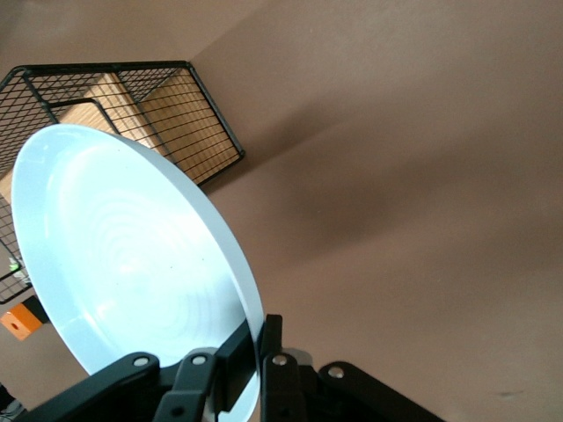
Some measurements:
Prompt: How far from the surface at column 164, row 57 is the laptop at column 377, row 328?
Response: not in this picture

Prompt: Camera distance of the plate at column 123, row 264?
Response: 203 millimeters

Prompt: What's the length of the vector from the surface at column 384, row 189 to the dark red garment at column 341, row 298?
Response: no dark red garment in view

